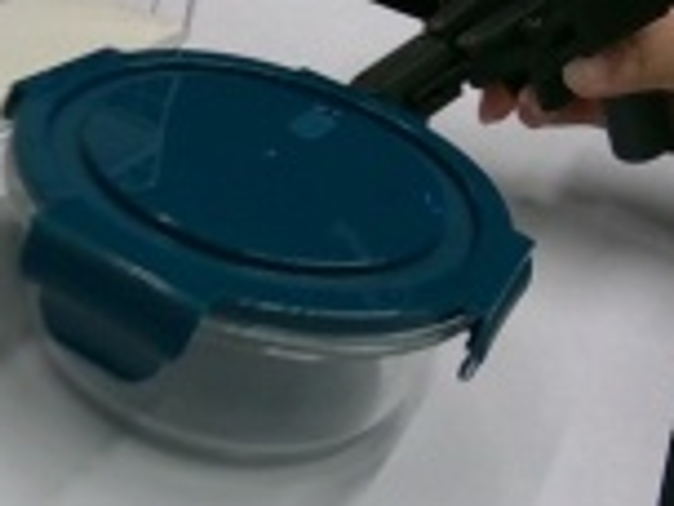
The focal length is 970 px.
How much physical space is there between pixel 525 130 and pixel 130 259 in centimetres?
35.9

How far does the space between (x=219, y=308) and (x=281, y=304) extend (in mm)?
15

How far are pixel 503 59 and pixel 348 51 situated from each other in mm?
233

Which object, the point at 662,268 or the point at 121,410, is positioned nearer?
the point at 121,410

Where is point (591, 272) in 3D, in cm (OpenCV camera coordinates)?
(10.3, 0.8, 42.5)

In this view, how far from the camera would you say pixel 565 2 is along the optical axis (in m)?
0.35

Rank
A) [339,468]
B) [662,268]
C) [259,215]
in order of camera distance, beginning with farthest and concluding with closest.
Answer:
1. [662,268]
2. [339,468]
3. [259,215]

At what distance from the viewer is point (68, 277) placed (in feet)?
0.73

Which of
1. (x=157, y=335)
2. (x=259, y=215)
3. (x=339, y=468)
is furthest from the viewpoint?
(x=339, y=468)

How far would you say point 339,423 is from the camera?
0.29 m

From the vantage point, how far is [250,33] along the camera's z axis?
1.830 ft

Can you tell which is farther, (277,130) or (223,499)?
(277,130)

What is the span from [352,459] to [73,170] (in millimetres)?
116

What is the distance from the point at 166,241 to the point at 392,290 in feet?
0.19

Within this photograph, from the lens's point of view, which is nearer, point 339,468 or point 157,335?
point 157,335

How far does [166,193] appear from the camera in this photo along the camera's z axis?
248 mm

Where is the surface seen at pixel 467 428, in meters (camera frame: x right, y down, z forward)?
(0.039, 0.055, 0.315)

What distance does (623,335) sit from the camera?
0.39 meters

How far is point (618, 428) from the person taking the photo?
33.8cm

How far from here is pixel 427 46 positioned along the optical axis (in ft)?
1.19

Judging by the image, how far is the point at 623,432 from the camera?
0.34 metres

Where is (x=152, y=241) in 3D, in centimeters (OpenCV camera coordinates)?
(-4.5, -0.3, 23.0)

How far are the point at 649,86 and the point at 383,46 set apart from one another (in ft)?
0.78
